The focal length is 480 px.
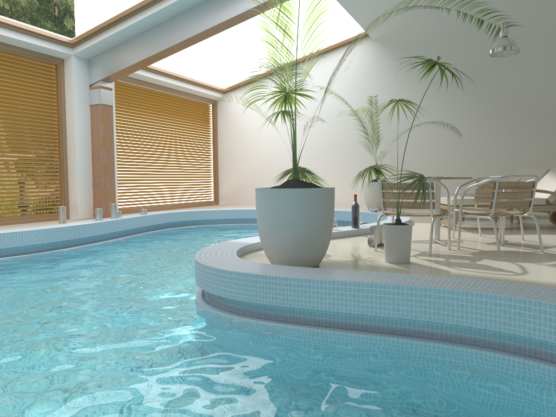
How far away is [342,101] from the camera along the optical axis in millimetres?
12281

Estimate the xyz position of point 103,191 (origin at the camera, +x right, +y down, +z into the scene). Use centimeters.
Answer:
(-335, -32, 926)

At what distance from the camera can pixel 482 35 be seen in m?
10.8

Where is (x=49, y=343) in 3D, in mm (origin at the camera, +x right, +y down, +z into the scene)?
(-1379, 813, 2902)

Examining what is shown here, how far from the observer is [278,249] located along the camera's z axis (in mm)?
3777

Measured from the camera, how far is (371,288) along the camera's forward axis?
9.68 feet

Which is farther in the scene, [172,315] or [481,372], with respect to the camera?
[172,315]

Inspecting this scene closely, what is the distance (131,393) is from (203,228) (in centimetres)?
760

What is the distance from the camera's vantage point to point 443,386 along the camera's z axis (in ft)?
7.36

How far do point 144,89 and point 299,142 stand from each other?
4145 millimetres

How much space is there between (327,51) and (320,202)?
9471 mm

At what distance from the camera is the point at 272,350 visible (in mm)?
2740

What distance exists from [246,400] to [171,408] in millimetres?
322

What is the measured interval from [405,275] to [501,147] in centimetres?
891

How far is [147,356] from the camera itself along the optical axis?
2670mm

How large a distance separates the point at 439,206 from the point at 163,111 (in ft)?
28.2

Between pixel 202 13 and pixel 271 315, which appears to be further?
pixel 202 13

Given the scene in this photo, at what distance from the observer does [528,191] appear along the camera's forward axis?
180 inches

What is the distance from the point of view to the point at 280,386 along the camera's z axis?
2.26 m

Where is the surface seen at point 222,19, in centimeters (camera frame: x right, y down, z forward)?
(-91, -313, 795)

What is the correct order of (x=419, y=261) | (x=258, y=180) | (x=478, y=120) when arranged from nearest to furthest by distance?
(x=419, y=261) < (x=478, y=120) < (x=258, y=180)

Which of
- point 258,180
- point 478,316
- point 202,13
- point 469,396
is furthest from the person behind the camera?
point 258,180
